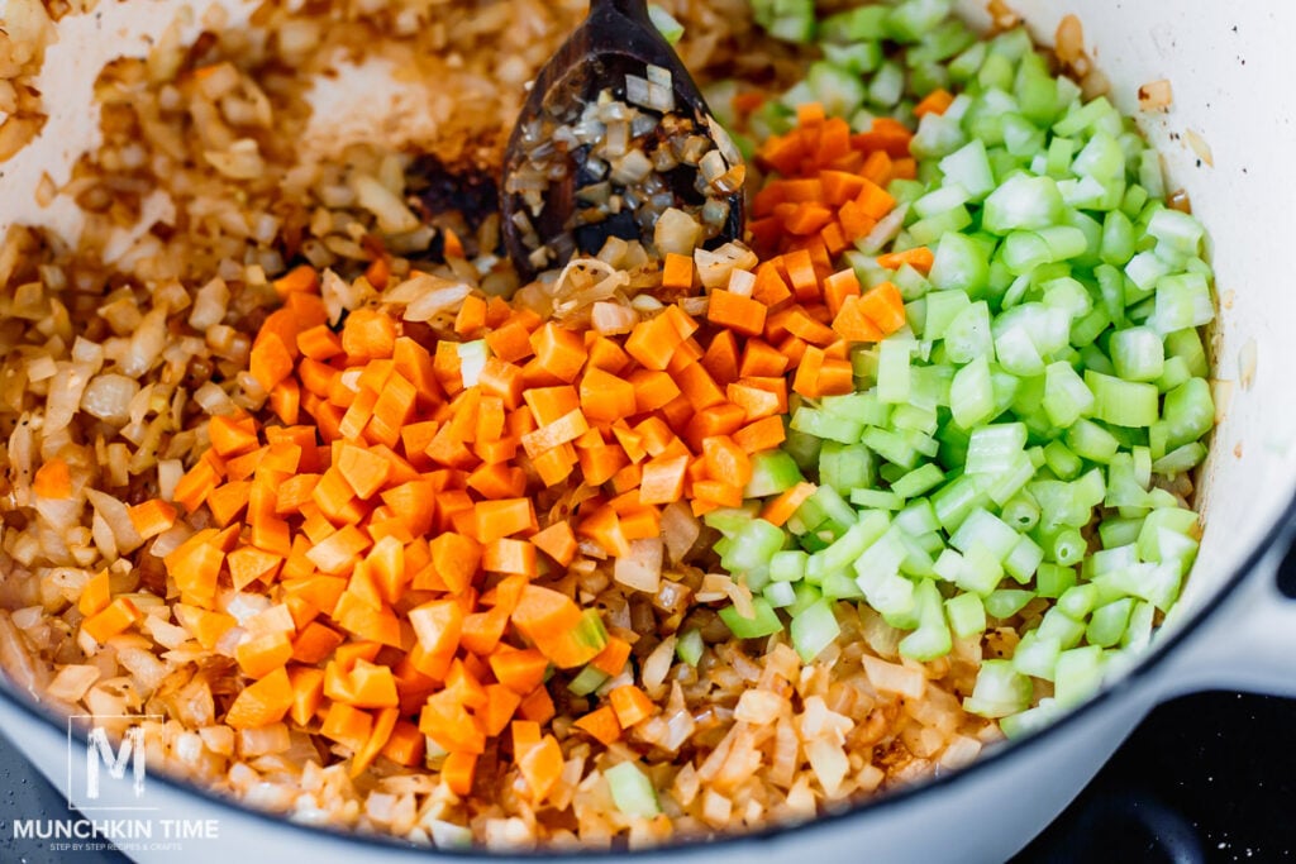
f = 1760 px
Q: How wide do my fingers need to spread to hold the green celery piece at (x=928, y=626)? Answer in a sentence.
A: I'd say 9 mm.
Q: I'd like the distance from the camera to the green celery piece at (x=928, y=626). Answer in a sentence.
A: I'd say 327 mm.
